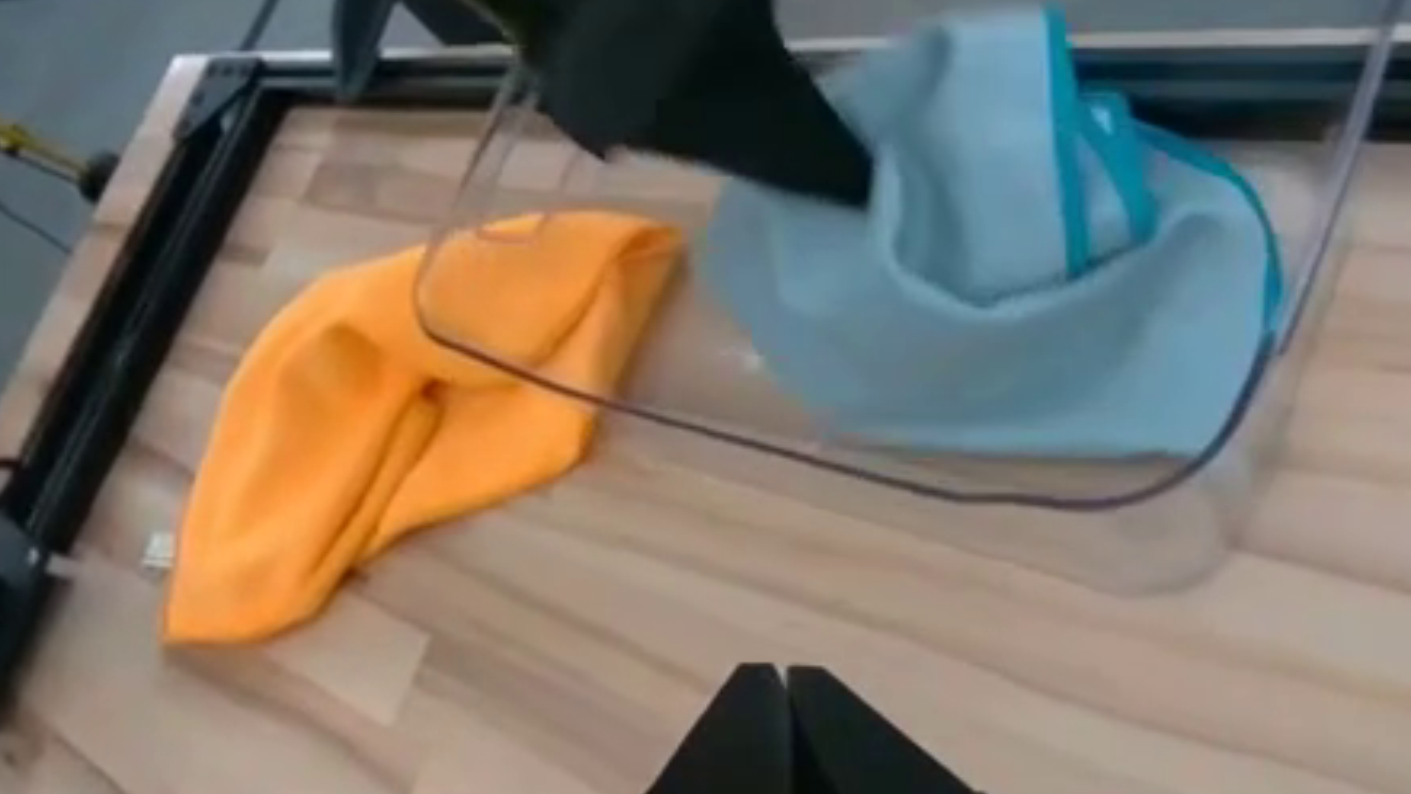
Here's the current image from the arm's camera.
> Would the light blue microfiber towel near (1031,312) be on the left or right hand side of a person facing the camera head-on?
left
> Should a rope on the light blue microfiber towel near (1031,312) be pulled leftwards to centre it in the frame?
yes
